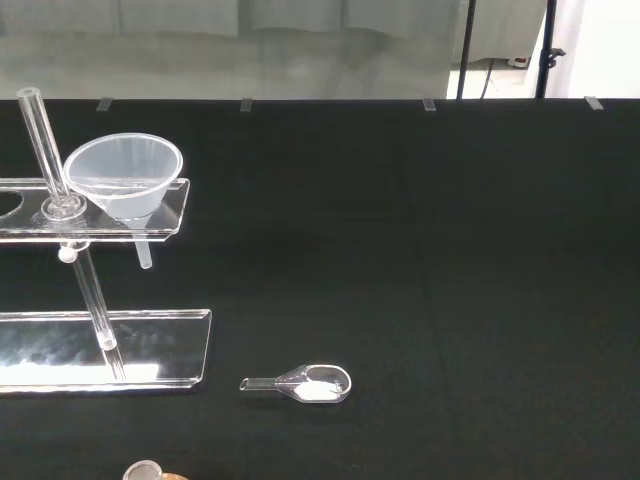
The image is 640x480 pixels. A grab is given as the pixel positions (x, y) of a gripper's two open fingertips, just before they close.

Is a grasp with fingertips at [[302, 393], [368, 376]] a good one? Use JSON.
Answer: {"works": false, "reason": "slips"}

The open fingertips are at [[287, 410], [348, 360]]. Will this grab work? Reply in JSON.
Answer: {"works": false, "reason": "slips"}

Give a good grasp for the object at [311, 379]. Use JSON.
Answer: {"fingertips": [[280, 369], [359, 399]]}

